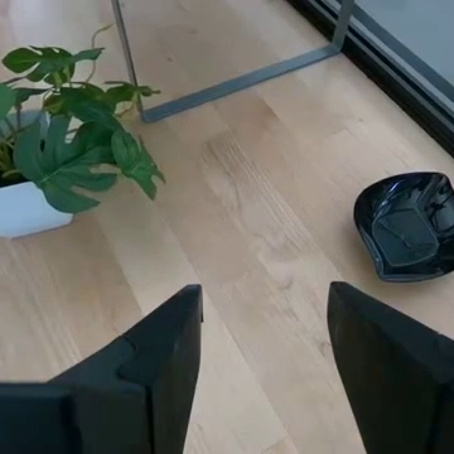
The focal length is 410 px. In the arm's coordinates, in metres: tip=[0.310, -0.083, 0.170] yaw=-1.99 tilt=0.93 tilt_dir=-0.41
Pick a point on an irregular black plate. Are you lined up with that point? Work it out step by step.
Irregular black plate: at (415, 222)
Where the gripper would land if lowered vertically: (244, 408)
Offset right in the image ≈ 0.132 m
Offset up in the image ≈ 0.126 m
Image right, in the arm's axes = (cos(yaw), sin(yaw)) = (cos(-1.99), sin(-1.99)) = (-0.407, -0.913)
Image up, in the arm's axes = (-sin(yaw), cos(yaw)) = (0.913, -0.407)
Move = offset right × image right + offset up × image up = 0.132 × (-0.407, -0.913) + 0.126 × (0.913, -0.407) = (0.061, -0.172) m
Target = tip + move = (0.310, -0.083) + (0.061, -0.172) = (0.371, -0.255) m
Length of the move = √(0.061² + (-0.172)²) = 0.182 m
Lined up (within 0.02 m)? 0.182 ≥ 0.02, so no
